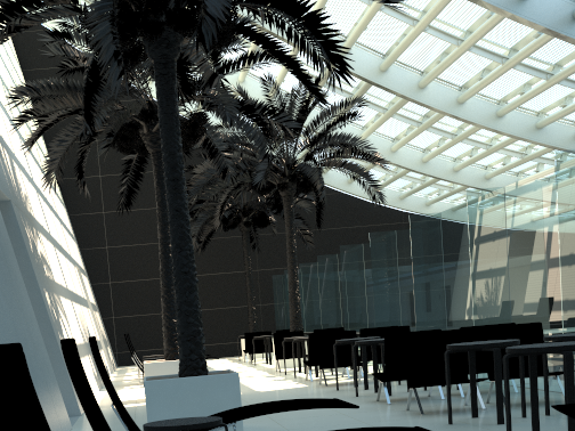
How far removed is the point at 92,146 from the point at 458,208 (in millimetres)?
21945

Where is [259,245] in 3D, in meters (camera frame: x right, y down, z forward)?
(-0.99, 1.07, 35.94)

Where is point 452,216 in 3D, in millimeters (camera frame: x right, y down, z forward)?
(2527, 51, 16052)

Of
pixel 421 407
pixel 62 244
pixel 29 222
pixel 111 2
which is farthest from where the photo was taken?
pixel 62 244

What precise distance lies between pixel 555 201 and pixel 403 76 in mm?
12097

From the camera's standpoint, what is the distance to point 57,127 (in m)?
35.4

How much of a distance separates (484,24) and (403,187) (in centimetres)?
1670

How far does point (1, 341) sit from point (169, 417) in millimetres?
2159

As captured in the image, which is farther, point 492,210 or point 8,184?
point 8,184

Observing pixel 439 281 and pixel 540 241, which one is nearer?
pixel 540 241

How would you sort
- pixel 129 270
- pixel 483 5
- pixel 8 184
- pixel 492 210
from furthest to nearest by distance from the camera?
pixel 129 270 → pixel 483 5 → pixel 8 184 → pixel 492 210

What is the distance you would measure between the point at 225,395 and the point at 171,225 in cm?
198

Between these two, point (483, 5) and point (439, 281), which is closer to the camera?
point (439, 281)

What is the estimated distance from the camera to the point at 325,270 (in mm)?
24945

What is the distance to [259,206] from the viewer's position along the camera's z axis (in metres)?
33.8

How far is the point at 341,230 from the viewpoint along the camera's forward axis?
119 ft

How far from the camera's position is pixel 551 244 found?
1237cm

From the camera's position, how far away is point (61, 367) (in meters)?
14.3

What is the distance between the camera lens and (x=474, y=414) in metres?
10.1

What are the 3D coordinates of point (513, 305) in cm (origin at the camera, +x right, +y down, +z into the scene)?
(299, 120, 1358)

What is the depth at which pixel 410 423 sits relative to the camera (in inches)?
396

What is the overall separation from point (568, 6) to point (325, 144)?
7.92 metres

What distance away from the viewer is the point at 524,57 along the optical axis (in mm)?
20399
